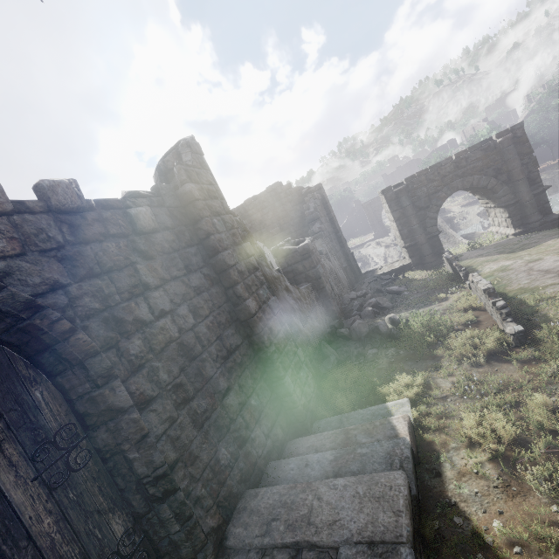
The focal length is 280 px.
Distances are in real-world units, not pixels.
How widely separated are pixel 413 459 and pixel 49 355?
15.4 ft

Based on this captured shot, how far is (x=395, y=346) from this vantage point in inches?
311

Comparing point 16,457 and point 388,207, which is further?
point 388,207

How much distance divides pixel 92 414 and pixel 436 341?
734 centimetres

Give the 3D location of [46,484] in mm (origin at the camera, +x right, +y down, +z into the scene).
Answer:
(-2181, 1919, 2619)

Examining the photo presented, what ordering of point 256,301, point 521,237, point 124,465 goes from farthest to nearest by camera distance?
point 521,237
point 256,301
point 124,465

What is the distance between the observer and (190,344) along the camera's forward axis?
172 inches

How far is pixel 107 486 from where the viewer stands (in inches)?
119

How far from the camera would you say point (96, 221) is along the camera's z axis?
3641 millimetres

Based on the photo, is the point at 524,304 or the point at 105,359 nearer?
the point at 105,359

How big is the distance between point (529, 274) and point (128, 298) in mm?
10627

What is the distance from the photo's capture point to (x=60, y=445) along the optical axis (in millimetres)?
2805

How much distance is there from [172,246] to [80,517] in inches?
139

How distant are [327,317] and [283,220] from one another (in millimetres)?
11800

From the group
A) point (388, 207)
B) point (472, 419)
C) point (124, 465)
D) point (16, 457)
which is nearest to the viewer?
point (16, 457)

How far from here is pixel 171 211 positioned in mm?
5078

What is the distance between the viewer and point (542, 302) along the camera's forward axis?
6465 mm

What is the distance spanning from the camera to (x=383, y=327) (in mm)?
8859

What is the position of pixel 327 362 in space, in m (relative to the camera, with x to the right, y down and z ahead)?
(1.47, 2.53, 8.47)

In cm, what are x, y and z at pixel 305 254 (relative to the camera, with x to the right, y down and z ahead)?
(98, -95, 1065)

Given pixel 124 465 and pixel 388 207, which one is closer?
pixel 124 465

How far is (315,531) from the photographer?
3.17 metres

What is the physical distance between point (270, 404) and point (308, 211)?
13.7 meters
